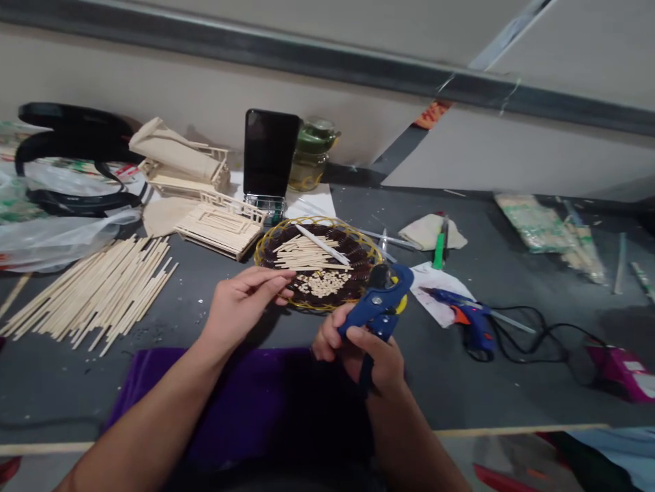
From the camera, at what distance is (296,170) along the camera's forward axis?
0.417 m

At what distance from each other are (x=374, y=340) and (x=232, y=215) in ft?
0.996

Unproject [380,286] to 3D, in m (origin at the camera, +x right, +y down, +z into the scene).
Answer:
(0.056, 0.060, 0.256)

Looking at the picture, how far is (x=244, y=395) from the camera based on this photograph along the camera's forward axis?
0.839 feet

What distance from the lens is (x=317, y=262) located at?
1.249ft

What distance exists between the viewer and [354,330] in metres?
0.232

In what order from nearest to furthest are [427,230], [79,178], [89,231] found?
[89,231] < [79,178] < [427,230]

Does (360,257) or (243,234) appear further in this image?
(360,257)

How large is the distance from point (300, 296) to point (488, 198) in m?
0.634

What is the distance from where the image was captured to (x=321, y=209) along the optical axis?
0.468 meters

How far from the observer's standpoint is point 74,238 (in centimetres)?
24.6

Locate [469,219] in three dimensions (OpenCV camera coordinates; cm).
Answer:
(34.0, -8.8, 61.2)

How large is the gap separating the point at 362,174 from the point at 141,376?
66.6 cm

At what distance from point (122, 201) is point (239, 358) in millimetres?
375

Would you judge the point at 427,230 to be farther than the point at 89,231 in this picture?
Yes

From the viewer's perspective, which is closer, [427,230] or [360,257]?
[360,257]

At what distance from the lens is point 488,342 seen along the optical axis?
15.55 inches

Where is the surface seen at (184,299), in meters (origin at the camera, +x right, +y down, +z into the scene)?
(-0.223, 0.111, 0.299)

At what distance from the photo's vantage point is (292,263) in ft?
1.199

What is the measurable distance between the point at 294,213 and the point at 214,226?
16.7 centimetres

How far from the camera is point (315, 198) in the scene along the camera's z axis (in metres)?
0.484

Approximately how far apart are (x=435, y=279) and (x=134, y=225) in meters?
0.585

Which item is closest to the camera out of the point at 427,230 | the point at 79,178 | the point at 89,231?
the point at 89,231
